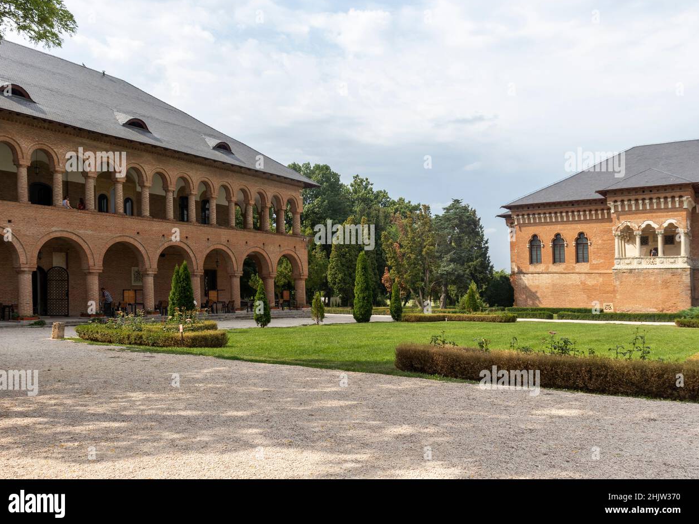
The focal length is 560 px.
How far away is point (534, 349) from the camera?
45.6 ft

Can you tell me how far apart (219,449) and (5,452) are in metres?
2.09

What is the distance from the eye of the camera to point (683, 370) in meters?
8.74

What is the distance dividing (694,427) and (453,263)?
3964 centimetres

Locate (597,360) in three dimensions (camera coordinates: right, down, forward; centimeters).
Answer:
(409, 163, 937)

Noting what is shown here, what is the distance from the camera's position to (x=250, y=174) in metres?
34.0

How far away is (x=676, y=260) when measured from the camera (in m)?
35.0

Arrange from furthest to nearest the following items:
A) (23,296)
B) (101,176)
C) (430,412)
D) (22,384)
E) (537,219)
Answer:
(537,219)
(101,176)
(23,296)
(22,384)
(430,412)

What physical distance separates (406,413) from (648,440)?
9.00ft

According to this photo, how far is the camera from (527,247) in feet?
138

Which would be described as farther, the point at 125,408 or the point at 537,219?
the point at 537,219

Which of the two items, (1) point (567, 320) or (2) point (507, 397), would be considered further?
(1) point (567, 320)

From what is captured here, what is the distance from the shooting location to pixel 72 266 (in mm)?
27287

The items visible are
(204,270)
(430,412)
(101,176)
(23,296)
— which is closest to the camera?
(430,412)

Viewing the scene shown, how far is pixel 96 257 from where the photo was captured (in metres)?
25.6

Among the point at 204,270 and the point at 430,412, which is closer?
the point at 430,412

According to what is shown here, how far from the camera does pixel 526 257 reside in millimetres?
42026

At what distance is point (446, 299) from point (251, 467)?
45.7 metres

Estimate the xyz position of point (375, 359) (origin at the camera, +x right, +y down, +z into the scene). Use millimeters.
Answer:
(587, 2207, 12766)

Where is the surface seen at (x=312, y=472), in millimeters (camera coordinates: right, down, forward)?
(-323, 1828, 4898)

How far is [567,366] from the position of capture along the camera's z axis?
31.2ft

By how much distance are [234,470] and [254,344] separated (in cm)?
1097

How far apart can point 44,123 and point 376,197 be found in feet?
170
